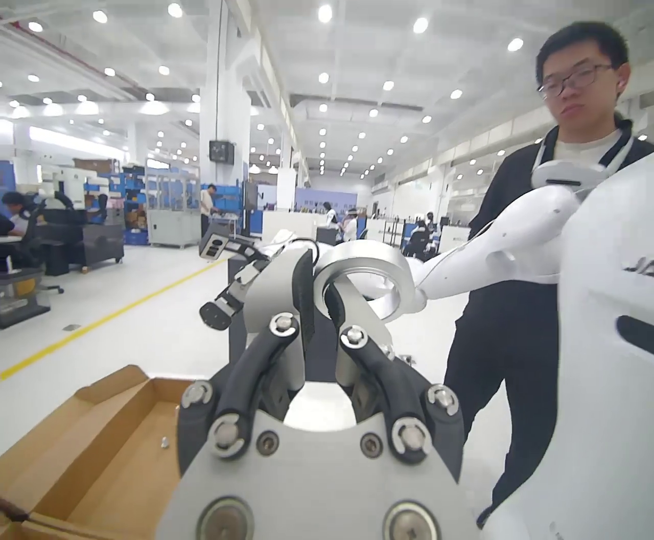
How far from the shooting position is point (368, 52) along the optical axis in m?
4.833

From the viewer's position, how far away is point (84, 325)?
2.102 meters

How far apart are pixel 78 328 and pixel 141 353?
0.795 meters

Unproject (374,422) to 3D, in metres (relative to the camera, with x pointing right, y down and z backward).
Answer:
(0.015, 0.040, -0.065)

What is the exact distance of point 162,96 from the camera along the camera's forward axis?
239.59 inches

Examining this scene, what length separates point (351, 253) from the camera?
11.2 cm

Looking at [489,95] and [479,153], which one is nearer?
[489,95]

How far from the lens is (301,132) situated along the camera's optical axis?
717.7cm

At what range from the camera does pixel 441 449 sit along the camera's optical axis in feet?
0.204

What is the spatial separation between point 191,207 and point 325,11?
466.2cm

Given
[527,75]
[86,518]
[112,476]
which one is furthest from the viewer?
[527,75]

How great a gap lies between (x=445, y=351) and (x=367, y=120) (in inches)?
262.42

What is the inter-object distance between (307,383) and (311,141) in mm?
7801

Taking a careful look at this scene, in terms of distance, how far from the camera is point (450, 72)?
493.0cm

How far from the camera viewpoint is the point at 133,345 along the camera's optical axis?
6.359 feet

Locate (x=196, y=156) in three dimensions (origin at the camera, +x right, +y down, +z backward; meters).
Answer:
(-3.267, -3.138, -6.393)

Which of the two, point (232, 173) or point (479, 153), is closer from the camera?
point (232, 173)
